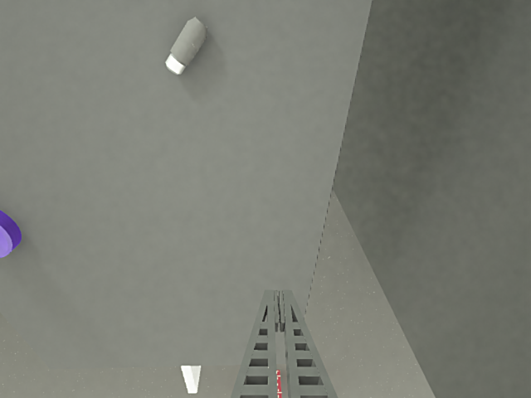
the plug located at column 187, row 46 distance to camera (inches):
9.2
end effector tip to the spot at pixel column 328, row 201 distance (inches):
9.4
the spot at pixel column 162, row 308 separation from fingertips (inches):
16.4
